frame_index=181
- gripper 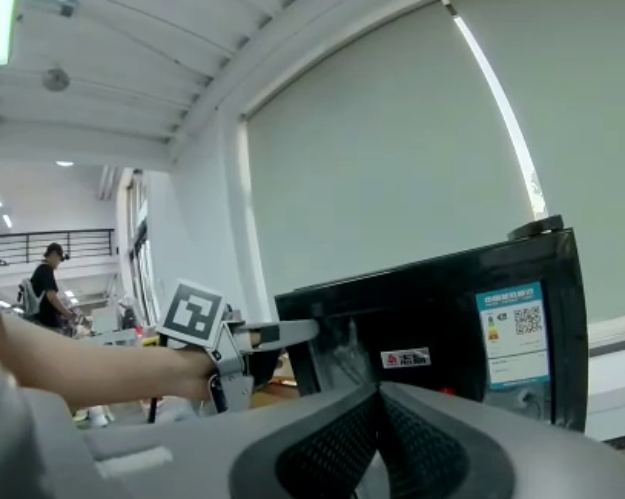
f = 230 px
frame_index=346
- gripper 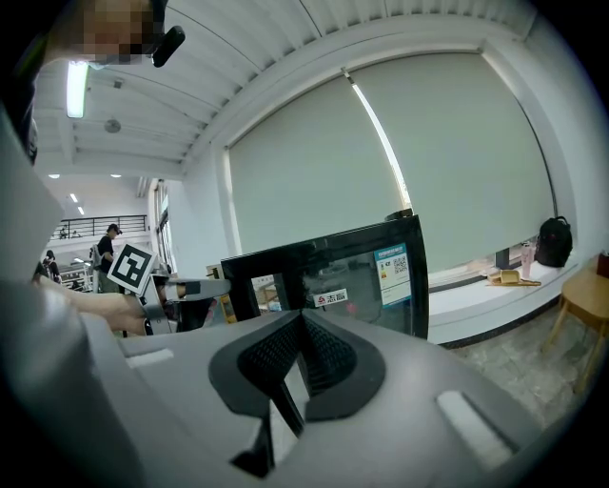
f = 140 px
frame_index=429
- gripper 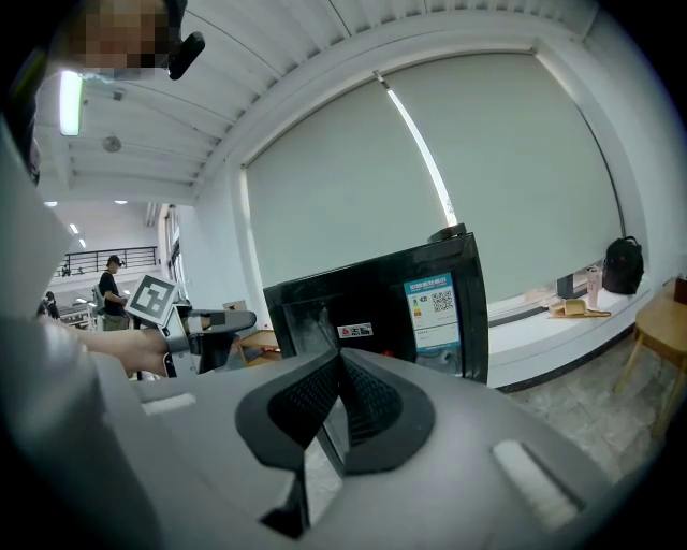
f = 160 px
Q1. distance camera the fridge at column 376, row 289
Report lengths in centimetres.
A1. 22.6 cm

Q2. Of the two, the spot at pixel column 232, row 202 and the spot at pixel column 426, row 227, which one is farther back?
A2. the spot at pixel column 232, row 202

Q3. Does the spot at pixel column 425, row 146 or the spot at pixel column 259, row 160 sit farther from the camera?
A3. the spot at pixel column 259, row 160

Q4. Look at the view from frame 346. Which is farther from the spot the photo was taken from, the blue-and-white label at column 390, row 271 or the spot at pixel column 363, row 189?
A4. the spot at pixel column 363, row 189

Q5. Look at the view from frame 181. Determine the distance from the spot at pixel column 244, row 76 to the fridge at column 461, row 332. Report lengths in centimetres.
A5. 201.3 cm

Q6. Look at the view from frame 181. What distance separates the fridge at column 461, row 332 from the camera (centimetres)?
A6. 18.6 cm

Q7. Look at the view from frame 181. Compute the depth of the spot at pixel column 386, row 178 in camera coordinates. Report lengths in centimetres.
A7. 108.7 cm

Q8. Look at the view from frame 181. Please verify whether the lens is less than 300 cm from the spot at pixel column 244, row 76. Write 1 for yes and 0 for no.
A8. 1

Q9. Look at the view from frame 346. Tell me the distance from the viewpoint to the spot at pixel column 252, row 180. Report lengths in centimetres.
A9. 142.7 cm

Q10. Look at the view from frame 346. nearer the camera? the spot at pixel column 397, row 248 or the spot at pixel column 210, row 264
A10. the spot at pixel column 397, row 248

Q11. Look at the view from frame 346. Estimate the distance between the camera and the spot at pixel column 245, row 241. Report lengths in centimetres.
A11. 156.2 cm

